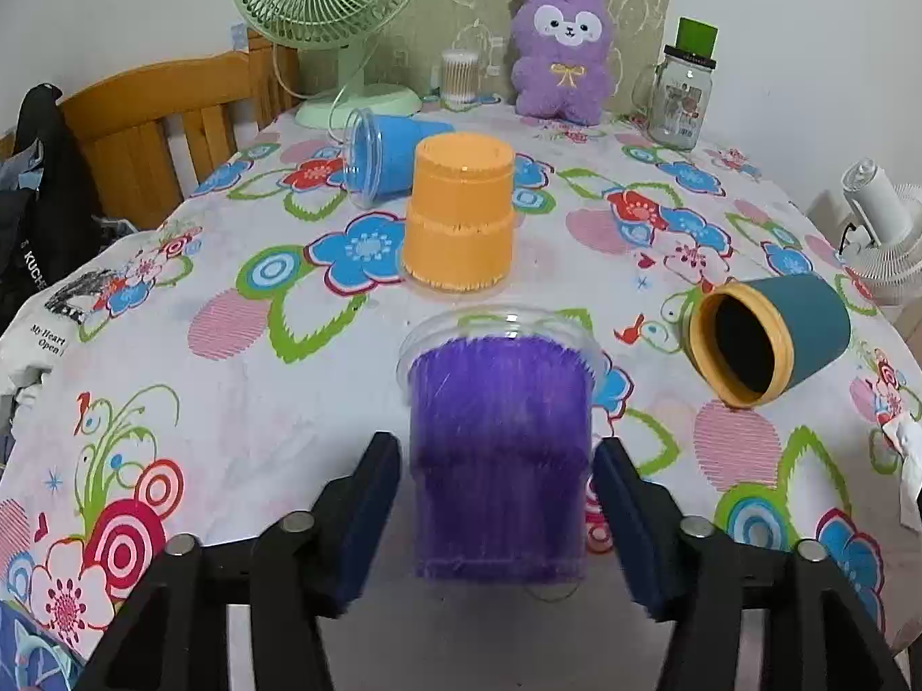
Q: If a tool sweeps the blue cup seen at (386, 159) rightward in the camera image, does the blue cup seen at (386, 159) get closer to the purple plush toy?
A: yes
Q: If you crop this photo from the bottom edge upward, is the purple plush toy the last of the two to be cut away, compared with the purple cup seen at (498, 457)?
A: yes
Q: If you packed items into a bag while scanning the picture left to right, would the purple plush toy go in after the blue cup seen at (386, 159)?
A: yes
